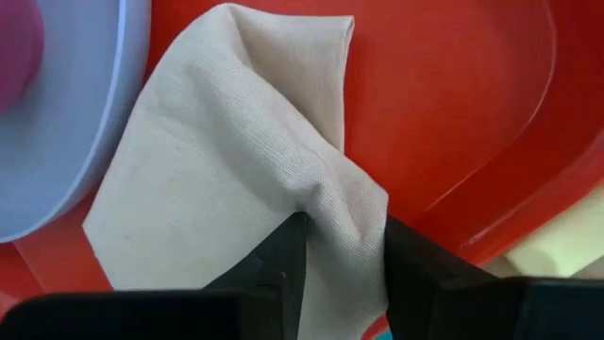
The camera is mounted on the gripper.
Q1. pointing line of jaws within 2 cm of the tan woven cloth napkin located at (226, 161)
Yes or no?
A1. no

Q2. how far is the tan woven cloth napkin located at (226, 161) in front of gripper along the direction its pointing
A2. about 0.026 m

